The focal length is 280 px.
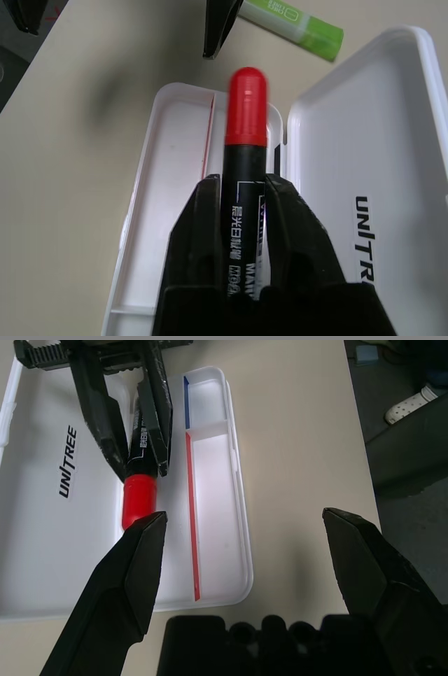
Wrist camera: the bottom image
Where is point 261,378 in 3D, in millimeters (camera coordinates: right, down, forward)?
(34, -113, 243)

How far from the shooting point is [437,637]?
6.2 centimetres

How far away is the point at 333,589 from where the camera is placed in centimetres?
17.2

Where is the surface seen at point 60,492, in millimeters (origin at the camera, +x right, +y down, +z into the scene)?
(-101, -10, 172)

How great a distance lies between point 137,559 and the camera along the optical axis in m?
0.092

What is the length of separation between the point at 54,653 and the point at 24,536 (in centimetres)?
10.8

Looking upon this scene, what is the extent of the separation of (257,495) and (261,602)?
76mm

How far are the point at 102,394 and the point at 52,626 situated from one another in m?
0.168

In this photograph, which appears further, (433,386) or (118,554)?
(433,386)

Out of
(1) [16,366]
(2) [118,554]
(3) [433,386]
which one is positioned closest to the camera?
(2) [118,554]

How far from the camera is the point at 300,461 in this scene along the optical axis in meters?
0.207

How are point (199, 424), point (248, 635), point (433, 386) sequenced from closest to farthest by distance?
point (248, 635) → point (199, 424) → point (433, 386)

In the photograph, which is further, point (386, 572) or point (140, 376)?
point (140, 376)

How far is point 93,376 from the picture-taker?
0.506 ft

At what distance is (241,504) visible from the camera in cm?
20.4

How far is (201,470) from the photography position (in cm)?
22.0

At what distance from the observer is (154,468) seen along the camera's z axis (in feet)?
0.605

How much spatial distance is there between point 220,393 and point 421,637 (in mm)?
229

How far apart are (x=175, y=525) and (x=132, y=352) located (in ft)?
0.378

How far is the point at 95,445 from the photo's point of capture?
0.209 m

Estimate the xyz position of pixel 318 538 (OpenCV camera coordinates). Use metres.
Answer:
(0.064, 0.021, 0.185)

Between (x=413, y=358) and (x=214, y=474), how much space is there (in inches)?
45.08

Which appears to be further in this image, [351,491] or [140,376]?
[140,376]
